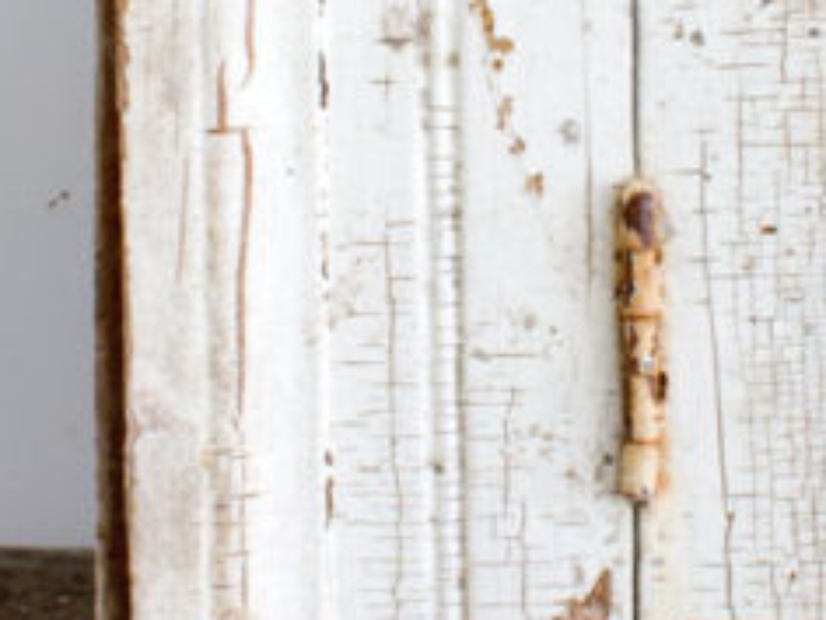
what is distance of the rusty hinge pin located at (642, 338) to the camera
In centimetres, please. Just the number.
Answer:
61.0
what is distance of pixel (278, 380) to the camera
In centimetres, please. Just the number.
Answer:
61.0
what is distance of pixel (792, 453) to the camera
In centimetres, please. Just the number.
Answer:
61.8
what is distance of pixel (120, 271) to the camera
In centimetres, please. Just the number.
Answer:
60.6
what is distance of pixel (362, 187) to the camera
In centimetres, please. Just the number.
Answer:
61.2
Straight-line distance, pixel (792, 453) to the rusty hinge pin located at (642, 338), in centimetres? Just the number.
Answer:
3.9
